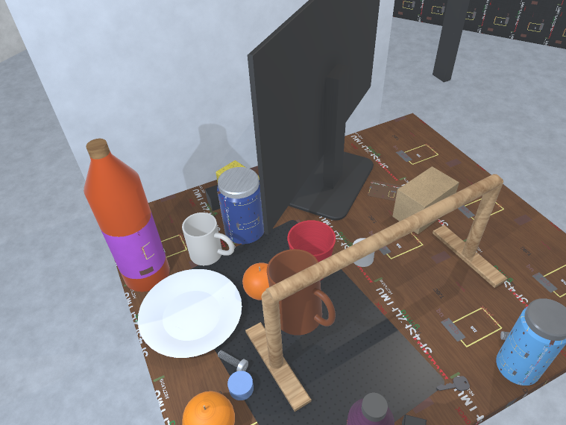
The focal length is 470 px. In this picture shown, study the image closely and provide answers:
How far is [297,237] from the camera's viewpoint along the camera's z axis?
0.877 metres

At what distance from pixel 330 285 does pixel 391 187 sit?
1.012 feet

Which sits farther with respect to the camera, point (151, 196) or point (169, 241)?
point (151, 196)

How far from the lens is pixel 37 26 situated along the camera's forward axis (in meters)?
0.874

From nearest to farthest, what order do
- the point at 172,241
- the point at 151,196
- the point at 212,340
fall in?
1. the point at 212,340
2. the point at 172,241
3. the point at 151,196

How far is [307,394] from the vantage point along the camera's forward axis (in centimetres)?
72.5

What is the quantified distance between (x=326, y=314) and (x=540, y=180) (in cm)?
182.2

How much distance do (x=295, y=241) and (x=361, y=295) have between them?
155 millimetres

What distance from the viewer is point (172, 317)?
2.751 feet

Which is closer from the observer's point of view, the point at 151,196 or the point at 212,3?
the point at 212,3

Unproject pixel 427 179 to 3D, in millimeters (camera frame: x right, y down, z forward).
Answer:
(295, -67, 961)

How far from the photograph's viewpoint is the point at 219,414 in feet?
2.145

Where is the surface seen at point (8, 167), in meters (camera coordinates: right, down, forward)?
(-1.430, -0.235, 2.445)

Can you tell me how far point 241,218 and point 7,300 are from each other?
4.671 ft

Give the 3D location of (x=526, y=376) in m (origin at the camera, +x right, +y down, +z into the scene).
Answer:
(0.366, 0.247, 0.708)

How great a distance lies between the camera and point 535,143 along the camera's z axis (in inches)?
95.39

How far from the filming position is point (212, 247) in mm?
900

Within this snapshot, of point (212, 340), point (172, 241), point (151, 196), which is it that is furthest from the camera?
point (151, 196)

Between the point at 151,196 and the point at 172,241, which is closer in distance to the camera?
the point at 172,241

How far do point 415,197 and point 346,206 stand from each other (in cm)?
15.3

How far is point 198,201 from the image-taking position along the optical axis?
105.4 cm

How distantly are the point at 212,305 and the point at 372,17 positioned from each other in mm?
697

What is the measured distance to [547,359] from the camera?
669 mm
